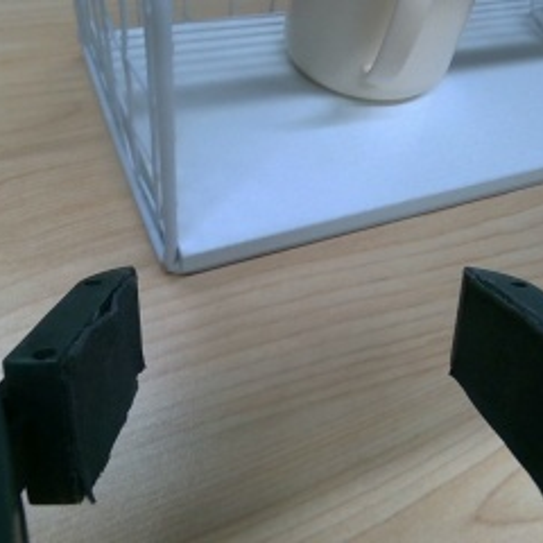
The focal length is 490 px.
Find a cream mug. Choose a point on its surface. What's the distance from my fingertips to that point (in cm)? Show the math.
Where the fingertips would meet: at (291, 304), depth ≈ 11.4 cm
Cream mug: at (354, 62), depth ≈ 21.7 cm
Ahead = object depth - fingertip depth = 21.7 - 11.4 = 10.3 cm
Right of the fingertips ≈ 3.7 cm
Down from the fingertips ≈ -10.0 cm
Distance = √(ahead² + right² + down²) = √(10.3² + 3.7² + (-10.0)²) = 14.8 cm
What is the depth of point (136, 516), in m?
0.136
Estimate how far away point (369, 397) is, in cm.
16.5
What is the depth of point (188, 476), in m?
0.144
